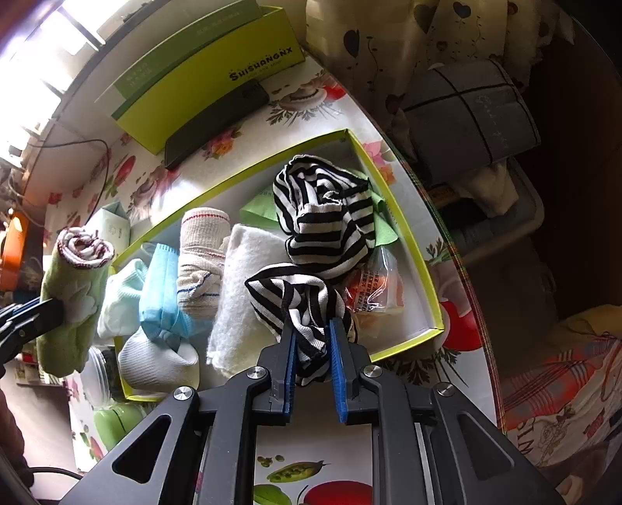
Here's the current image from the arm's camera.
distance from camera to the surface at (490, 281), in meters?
around 0.549 meters
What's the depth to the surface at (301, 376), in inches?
around 4.1 inches
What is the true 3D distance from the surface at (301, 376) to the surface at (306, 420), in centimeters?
around 7.4 centimeters
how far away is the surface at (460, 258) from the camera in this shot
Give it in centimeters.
around 14.7 centimeters
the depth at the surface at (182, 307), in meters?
around 0.145 meters
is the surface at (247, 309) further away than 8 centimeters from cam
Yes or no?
yes
